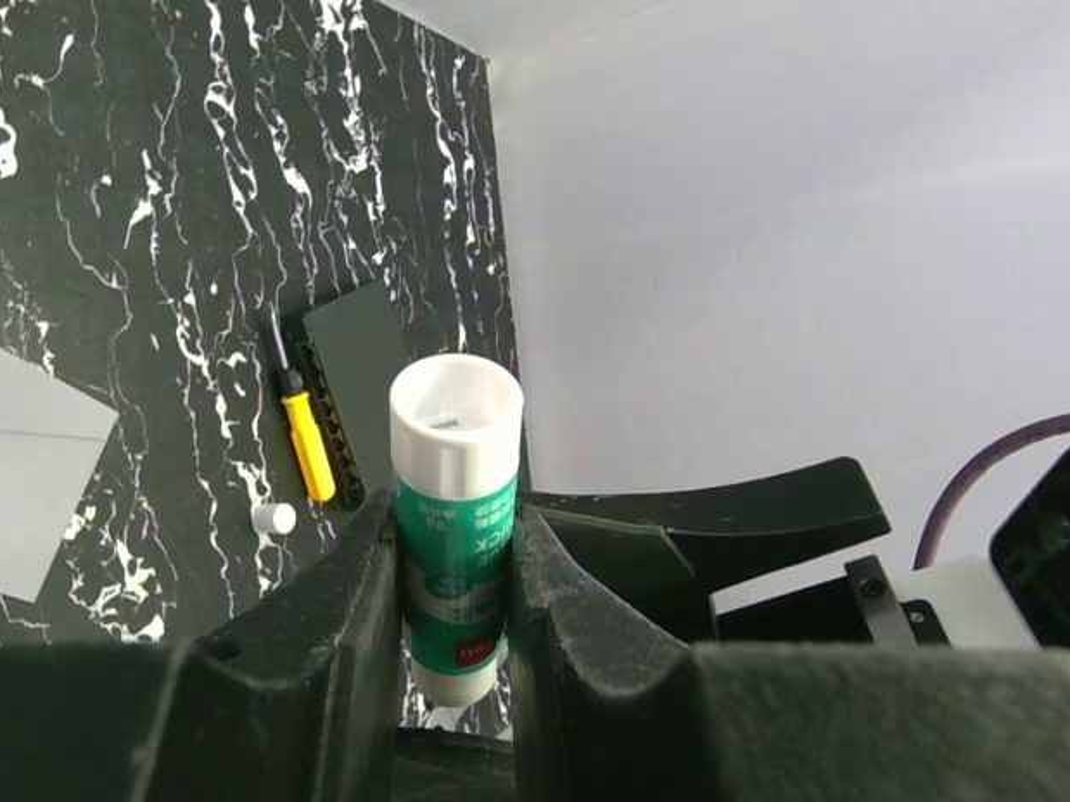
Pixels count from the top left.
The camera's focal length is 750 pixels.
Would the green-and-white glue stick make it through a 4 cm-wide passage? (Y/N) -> Y.
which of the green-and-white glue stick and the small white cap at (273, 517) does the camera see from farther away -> The small white cap.
